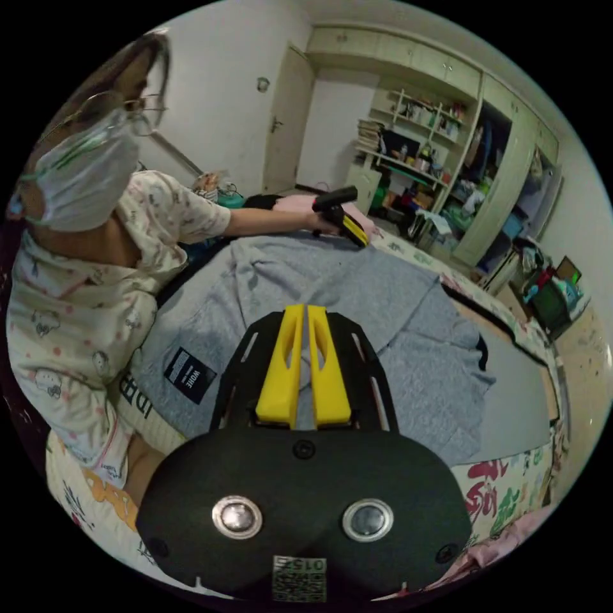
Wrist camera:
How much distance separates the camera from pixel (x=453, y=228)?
It's roughly 91.8 inches from the lens.

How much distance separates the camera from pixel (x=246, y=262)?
It's roughly 20.9 inches from the lens.

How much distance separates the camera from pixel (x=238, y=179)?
It's roughly 83.8 inches from the lens.

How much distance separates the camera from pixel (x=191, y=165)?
It's roughly 54.8 inches from the lens.

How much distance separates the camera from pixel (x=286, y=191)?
It's roughly 130.4 inches from the lens.

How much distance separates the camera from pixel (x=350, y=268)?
It's roughly 25.4 inches from the lens.

